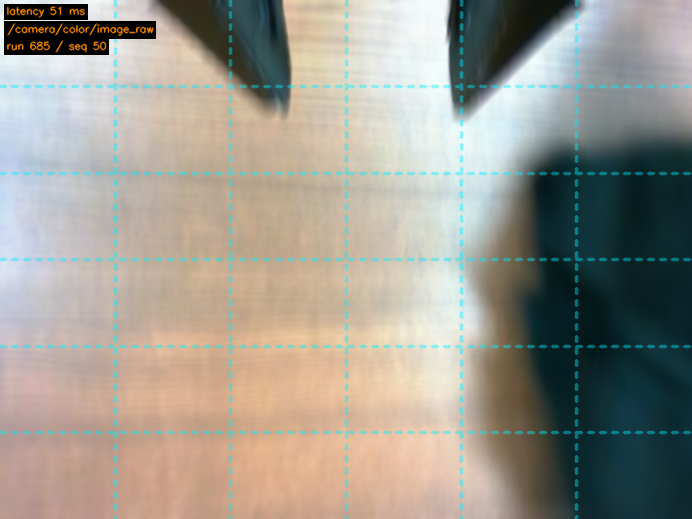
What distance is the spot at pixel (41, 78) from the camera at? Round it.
24 cm
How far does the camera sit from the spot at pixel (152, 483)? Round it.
25 cm
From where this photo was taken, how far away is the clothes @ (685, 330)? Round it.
30 cm
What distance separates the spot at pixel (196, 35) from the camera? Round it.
6 cm
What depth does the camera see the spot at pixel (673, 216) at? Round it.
30 cm
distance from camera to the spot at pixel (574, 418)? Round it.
28 cm
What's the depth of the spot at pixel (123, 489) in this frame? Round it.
24 cm
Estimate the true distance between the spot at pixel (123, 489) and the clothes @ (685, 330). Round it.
35 cm
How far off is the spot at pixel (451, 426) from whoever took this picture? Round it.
27 cm
